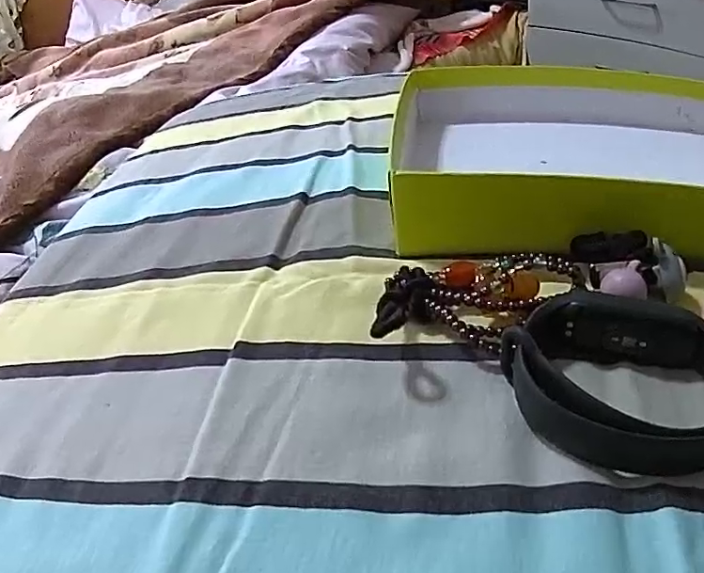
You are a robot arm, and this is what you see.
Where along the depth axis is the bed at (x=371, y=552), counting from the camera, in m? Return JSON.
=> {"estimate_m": 0.120}
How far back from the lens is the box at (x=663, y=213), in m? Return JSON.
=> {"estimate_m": 0.184}
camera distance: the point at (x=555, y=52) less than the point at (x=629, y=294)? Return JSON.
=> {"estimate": false}
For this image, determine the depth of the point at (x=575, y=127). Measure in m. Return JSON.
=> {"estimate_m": 0.303}
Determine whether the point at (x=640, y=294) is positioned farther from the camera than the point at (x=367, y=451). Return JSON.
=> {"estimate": true}
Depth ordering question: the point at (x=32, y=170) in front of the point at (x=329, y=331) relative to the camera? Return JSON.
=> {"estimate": false}
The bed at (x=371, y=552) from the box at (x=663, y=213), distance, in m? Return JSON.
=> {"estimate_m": 0.152}
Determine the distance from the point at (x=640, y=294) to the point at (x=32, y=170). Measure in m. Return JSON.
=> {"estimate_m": 0.618}
